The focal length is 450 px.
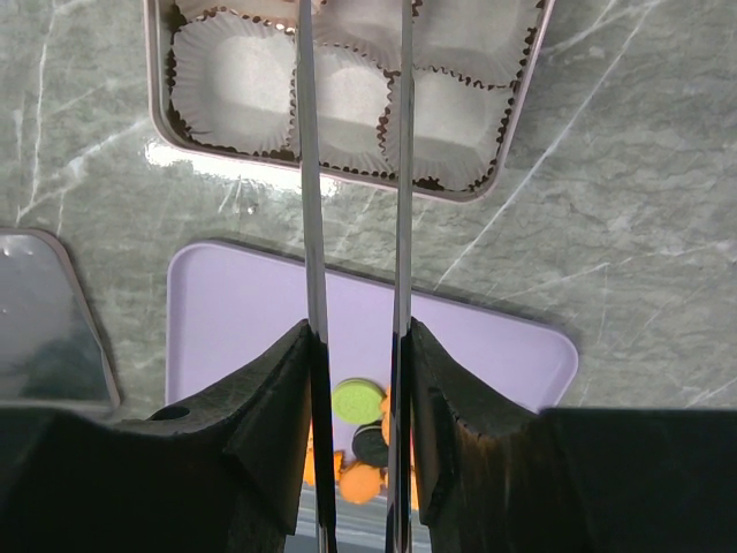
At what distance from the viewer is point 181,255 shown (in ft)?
1.043

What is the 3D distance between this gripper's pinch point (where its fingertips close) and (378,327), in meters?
0.194

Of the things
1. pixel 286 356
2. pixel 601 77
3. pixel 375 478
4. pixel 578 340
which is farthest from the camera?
pixel 375 478

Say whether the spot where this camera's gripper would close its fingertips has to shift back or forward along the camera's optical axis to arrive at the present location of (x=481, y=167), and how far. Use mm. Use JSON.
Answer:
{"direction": "forward", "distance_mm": 106}

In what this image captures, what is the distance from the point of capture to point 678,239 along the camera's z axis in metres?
0.294

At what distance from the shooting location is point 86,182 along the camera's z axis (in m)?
0.309

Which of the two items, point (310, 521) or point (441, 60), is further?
point (310, 521)

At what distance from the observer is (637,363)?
1.125 ft

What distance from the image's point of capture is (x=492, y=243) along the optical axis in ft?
1.004

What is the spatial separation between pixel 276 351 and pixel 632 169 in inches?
10.18

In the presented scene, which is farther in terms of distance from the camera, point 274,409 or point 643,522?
point 274,409

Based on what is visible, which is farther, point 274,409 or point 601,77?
point 601,77

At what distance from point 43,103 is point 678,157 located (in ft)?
1.302

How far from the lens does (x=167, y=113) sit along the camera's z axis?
0.780ft

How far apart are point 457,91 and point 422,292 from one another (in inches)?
5.40

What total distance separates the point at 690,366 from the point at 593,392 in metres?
0.072

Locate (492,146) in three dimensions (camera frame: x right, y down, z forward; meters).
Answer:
(0.064, -0.070, 0.250)

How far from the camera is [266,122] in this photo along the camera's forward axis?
27.0 cm

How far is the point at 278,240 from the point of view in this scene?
320mm

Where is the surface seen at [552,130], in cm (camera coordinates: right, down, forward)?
(10.4, -8.5, 26.9)

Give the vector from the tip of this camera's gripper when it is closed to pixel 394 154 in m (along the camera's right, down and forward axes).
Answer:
(0.015, -0.085, 0.105)

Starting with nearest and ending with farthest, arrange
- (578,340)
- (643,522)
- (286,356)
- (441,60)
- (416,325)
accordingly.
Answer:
(643,522)
(286,356)
(416,325)
(441,60)
(578,340)

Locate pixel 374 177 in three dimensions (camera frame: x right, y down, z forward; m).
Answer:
(-0.001, -0.053, 0.250)

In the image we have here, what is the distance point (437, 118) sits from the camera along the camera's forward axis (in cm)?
26.5

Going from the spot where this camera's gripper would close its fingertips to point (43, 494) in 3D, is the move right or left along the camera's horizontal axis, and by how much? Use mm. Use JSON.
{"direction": "left", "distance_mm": 19}

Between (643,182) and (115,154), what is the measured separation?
0.340m

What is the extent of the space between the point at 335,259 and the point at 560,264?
15.5cm
